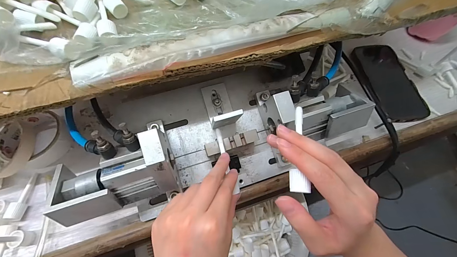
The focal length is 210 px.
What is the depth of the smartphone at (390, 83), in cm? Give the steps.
Opposite edges: (366, 45), (413, 121)
Physical size parallel to the image plane ≈ 16.4 cm
Size in pixels = √((413 - 366)² + (121 - 45)²) = 89 px
Depth = focal length · physical size / size in pixels = 210 · 16.4 / 89 = 38.7 cm
